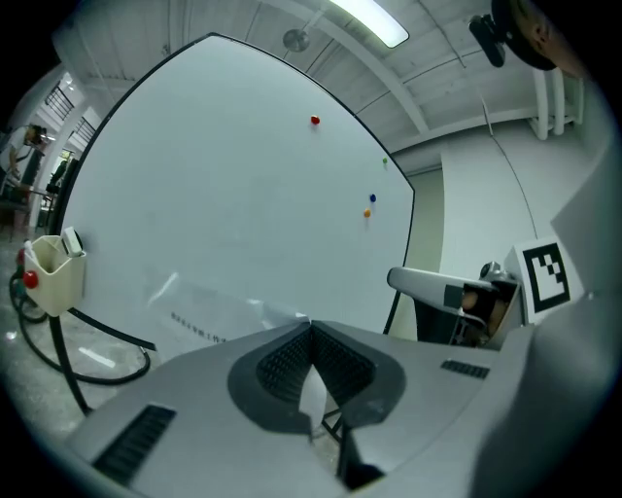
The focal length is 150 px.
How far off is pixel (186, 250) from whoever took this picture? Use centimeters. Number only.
24
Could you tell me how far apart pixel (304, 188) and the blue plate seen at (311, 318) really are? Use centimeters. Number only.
not found
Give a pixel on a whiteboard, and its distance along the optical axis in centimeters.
(224, 174), 27cm
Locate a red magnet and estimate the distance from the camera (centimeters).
(314, 120), 37cm
